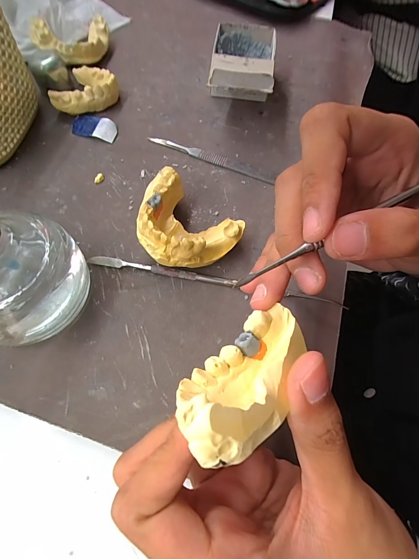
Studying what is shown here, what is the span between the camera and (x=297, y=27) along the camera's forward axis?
331mm

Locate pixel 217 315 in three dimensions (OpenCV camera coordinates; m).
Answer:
(0.005, 0.024, 0.184)

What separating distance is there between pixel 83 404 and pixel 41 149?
0.686 feet

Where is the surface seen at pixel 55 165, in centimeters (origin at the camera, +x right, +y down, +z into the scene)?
(-12.6, -9.4, 23.1)

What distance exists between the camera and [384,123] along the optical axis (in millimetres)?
109

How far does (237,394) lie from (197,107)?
268mm

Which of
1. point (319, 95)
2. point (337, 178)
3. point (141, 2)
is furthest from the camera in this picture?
point (141, 2)

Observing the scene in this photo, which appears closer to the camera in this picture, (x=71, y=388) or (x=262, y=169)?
(x=71, y=388)

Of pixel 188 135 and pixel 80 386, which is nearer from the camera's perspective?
pixel 80 386

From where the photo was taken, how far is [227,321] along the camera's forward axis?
0.182 metres

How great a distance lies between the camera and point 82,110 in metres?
0.249

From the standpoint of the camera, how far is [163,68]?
0.945ft

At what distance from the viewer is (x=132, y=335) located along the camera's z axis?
17.6 centimetres

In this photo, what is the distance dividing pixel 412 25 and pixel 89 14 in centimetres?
63.8

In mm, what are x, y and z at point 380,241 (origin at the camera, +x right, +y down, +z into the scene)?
(62, -14, 101)

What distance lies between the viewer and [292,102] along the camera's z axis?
0.273m

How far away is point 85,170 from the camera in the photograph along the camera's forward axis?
231 mm

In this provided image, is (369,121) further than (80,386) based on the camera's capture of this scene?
No

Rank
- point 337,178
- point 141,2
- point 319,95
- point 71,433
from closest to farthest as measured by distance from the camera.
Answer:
point 337,178
point 71,433
point 319,95
point 141,2

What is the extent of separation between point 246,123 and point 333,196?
196 millimetres

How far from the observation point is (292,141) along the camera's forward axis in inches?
9.90

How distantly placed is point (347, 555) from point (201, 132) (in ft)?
0.925

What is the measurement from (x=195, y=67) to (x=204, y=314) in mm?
268
